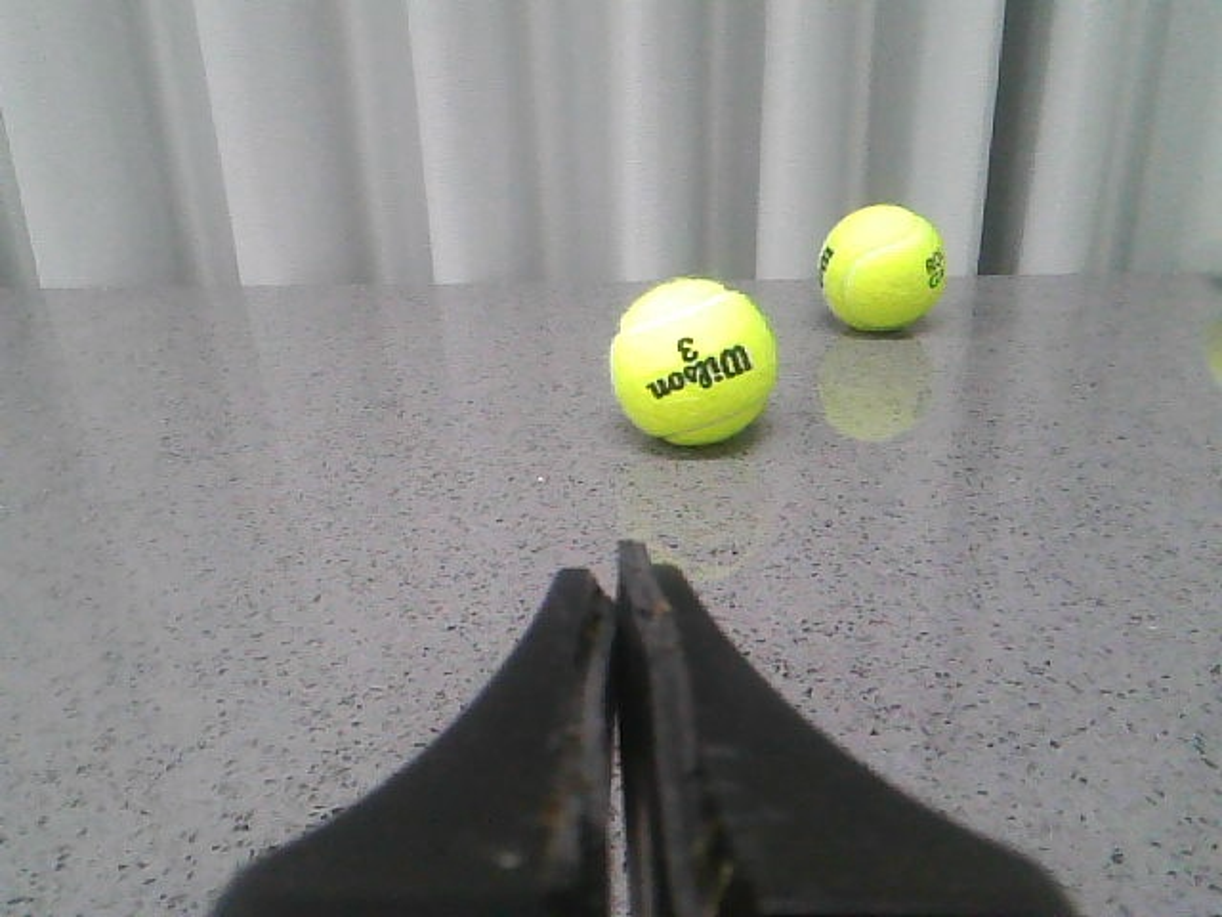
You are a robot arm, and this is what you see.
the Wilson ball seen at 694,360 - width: 7 centimeters
